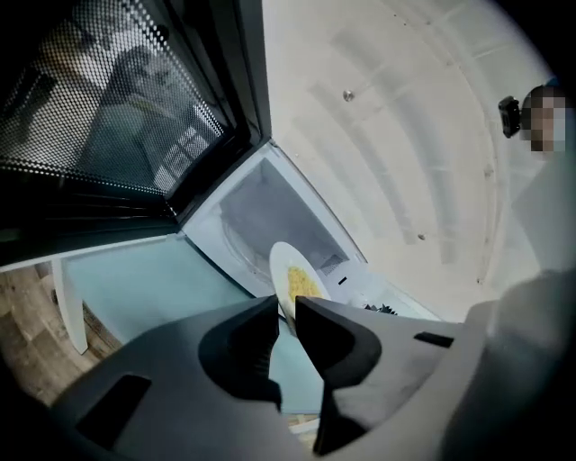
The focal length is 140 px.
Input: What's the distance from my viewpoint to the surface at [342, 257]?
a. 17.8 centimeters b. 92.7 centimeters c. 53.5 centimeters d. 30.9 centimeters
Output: d.
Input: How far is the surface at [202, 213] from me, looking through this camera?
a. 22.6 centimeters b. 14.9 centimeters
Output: a.
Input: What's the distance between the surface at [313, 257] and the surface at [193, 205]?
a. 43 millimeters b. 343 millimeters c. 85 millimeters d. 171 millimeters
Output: b.
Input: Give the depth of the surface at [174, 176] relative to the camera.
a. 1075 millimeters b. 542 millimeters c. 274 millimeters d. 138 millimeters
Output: d.
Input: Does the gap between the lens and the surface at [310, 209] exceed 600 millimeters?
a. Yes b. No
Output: b.
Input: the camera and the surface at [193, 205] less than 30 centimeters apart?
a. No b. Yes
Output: b.
